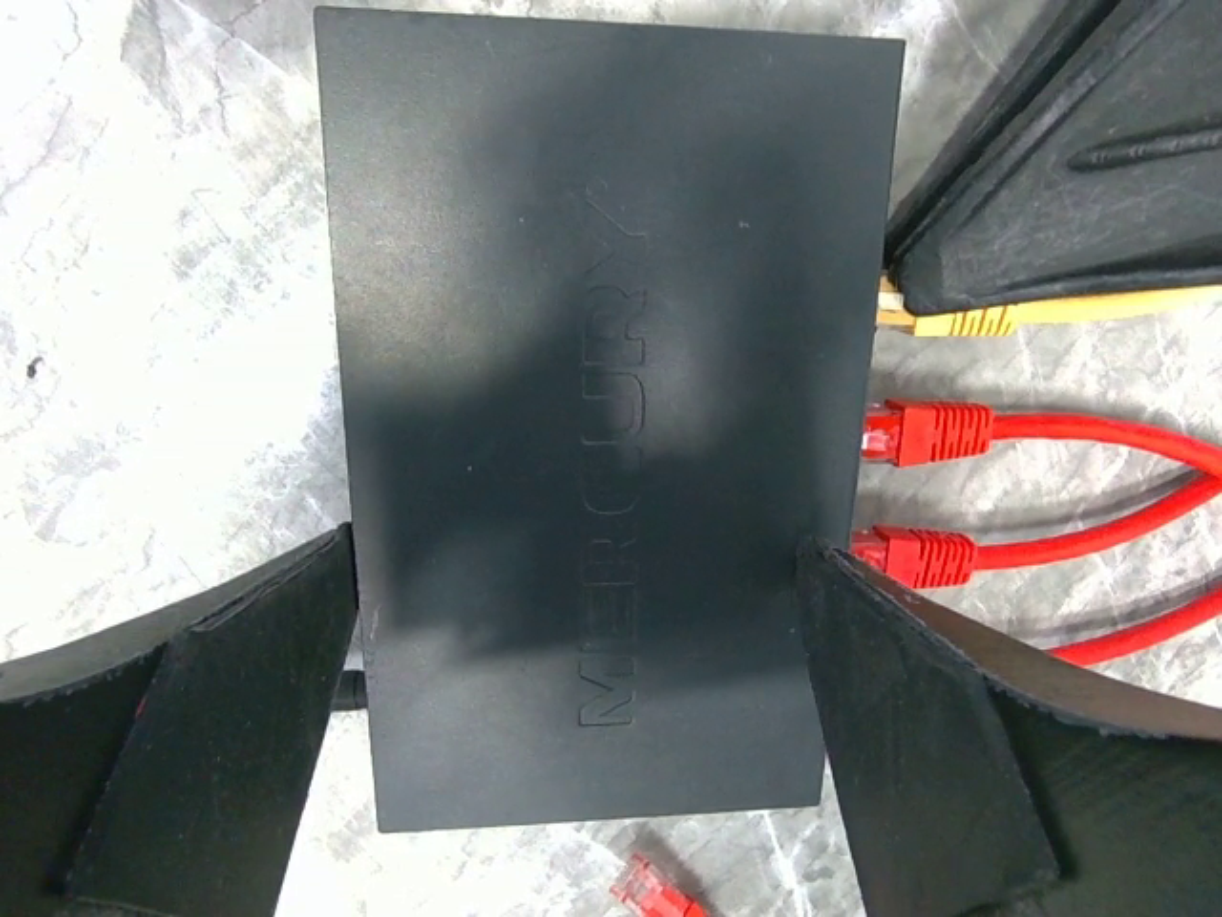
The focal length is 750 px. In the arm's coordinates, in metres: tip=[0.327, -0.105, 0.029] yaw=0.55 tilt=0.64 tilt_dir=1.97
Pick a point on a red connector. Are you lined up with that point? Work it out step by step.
Red connector: at (642, 887)
Spot straight below the gripper: (578, 552)
Offset right in the image ≈ 0.019 m
Offset up in the image ≈ -0.109 m
Image right, in the arm's axes = (cos(yaw), sin(yaw)) = (cos(0.55), sin(0.55)) = (0.853, 0.523)
Image up, in the arm's axes = (-sin(yaw), cos(yaw)) = (-0.523, 0.853)
Move = offset right × image right + offset up × image up = 0.019 × (0.853, 0.523) + (-0.109) × (-0.523, 0.853) = (0.073, -0.083) m
Goal = tip + move = (0.327, -0.105) + (0.073, -0.083) = (0.400, -0.188) m
Distance to move = √(0.073² + (-0.083)²) = 0.111 m
Lined up (within 0.02 m)? 0.111 ≥ 0.02, so no
